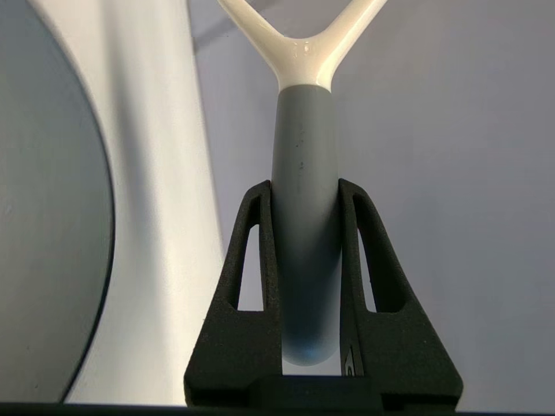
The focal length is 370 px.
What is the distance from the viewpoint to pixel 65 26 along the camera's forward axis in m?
0.16

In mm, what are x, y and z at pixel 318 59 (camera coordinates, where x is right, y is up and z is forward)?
(15, 53, 135)

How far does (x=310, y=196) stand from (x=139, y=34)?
146 millimetres

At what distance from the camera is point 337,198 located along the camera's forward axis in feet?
0.41

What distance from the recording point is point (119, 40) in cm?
18.7

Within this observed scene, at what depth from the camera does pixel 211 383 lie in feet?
0.23

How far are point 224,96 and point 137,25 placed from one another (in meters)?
0.06

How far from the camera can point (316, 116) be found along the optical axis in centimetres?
12.8

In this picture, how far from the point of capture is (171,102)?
21.0 centimetres

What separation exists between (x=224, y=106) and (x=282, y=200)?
0.413 ft

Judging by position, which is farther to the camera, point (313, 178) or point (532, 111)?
point (532, 111)

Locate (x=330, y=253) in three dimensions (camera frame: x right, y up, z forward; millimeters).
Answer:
(17, -14, 118)

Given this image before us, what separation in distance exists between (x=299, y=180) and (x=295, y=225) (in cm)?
1.5

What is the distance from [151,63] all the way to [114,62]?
2.6 centimetres

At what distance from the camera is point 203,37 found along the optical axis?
0.764 feet

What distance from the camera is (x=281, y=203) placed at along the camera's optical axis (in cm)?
12.3

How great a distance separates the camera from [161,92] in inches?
8.05

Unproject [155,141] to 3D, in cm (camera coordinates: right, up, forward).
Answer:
(-6.4, 3.5, 19.4)

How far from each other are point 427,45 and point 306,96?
0.343ft
